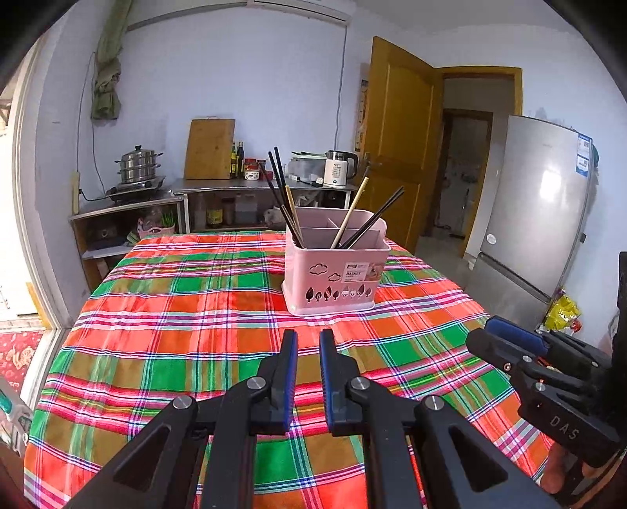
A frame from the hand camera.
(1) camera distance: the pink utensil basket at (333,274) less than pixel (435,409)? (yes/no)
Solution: No.
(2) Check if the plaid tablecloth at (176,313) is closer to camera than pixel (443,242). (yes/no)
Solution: Yes.
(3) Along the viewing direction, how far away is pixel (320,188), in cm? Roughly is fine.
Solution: 137 cm.
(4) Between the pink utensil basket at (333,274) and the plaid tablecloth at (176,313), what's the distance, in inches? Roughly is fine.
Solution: 9 in.
